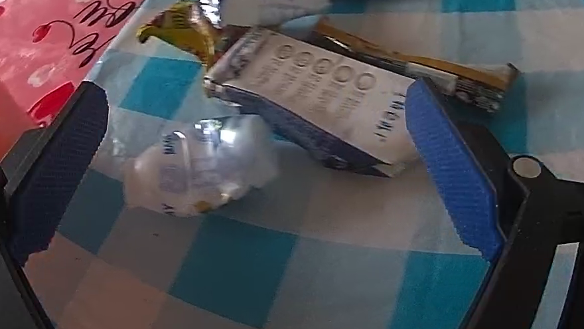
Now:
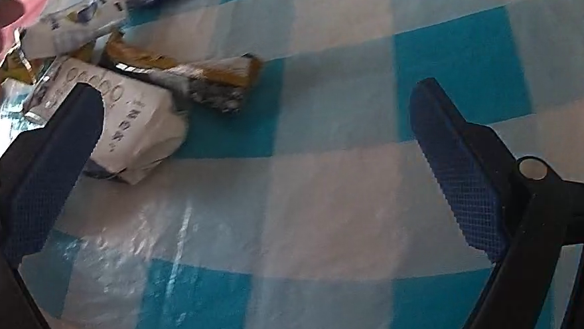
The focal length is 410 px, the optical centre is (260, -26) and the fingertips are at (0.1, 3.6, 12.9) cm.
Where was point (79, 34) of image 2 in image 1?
[290, 10]
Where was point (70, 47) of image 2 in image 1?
[274, 21]
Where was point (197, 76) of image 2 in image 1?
[467, 76]
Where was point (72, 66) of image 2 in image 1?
[285, 42]
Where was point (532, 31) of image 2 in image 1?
out of view
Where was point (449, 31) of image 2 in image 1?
out of view
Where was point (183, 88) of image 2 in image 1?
[449, 86]
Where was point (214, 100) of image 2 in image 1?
[479, 100]
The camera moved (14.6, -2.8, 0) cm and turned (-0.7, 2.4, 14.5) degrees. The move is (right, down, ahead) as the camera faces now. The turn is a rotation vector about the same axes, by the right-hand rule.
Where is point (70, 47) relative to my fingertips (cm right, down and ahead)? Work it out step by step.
Match in image 1: (274, 21)
Lens distortion: too large to triangulate
Depth ≈ 27.7 cm
Right of the camera ≈ -14.1 cm
Down from the camera ≈ 5.4 cm
Offset = (right, down, depth) − fingertips = (-14.1, 5.4, 27.7) − (0.1, 3.6, 12.9) = (-14.2, 1.8, 14.8) cm
Between the fingers? no
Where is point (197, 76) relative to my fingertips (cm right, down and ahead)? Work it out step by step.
Match in image 1: (467, 76)
Lens distortion: too large to triangulate
Depth ≈ 20.4 cm
Right of the camera = (x − centre x) × depth / focal length = (197 − 260) × 20.4 / 410 = -3.1 cm
Down from the camera = (y − centre y) × depth / focal length = (76 − (-26)) × 20.4 / 410 = 5.1 cm
Offset = (right, down, depth) − fingertips = (-3.1, 5.1, 20.4) − (0.1, 3.6, 12.9) = (-3.2, 1.5, 7.5) cm
Between the fingers? no
